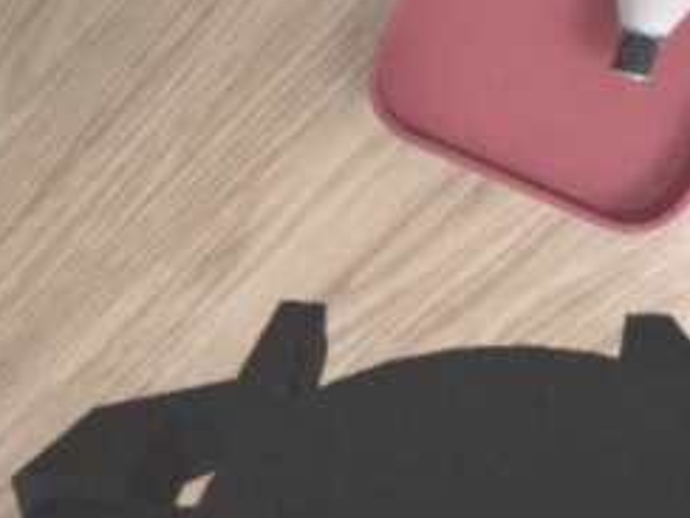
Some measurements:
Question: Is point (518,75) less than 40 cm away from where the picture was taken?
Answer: Yes

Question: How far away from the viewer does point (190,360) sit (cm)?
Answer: Roughly 23.7 cm.

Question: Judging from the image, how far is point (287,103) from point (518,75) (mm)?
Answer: Around 69 mm, point to point.

